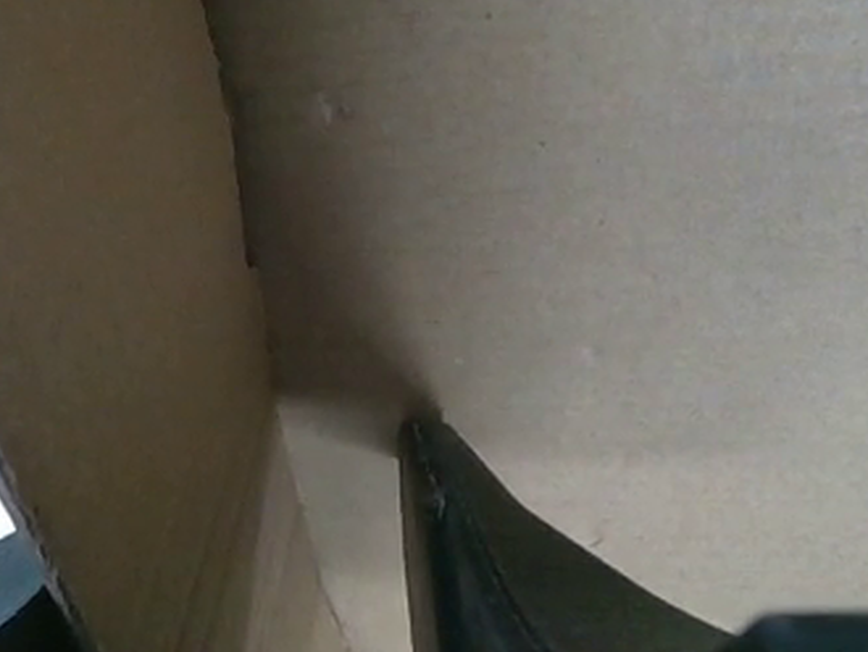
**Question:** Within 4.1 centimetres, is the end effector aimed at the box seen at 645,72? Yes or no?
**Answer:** No

